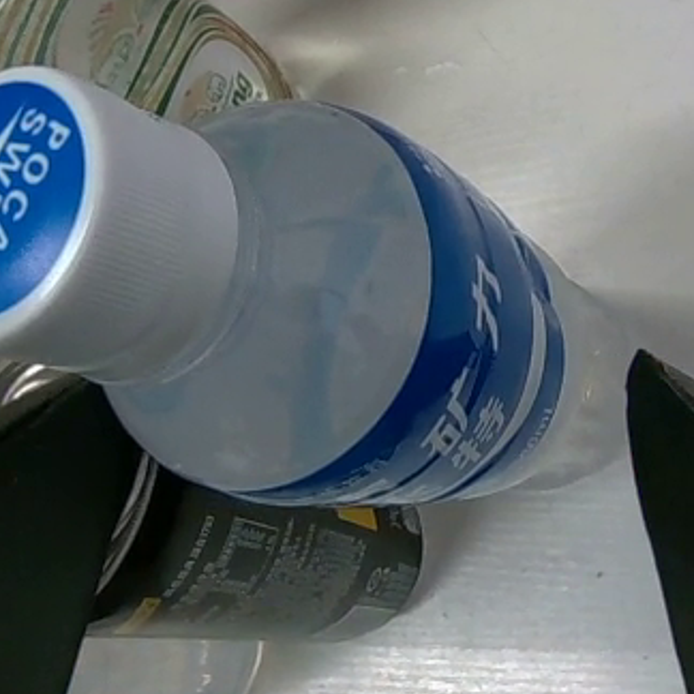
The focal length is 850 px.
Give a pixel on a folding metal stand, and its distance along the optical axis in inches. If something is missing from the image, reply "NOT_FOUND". NOT_FOUND
